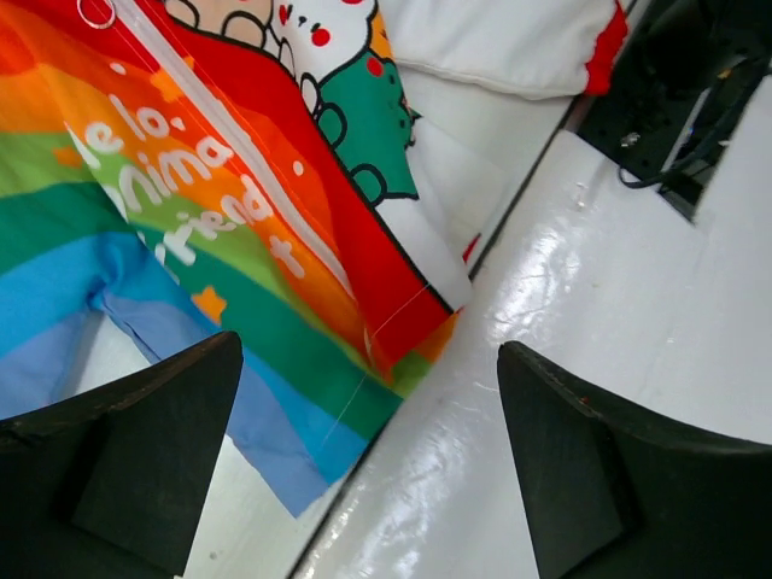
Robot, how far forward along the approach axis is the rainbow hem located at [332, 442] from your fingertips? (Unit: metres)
0.027 m
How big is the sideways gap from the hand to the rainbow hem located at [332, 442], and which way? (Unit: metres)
left 0.026 m
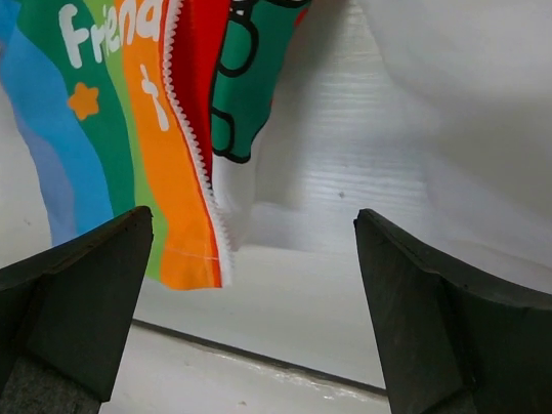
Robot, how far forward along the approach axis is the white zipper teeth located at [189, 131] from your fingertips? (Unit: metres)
0.050 m
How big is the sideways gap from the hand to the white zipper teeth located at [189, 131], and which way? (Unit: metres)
left 0.031 m
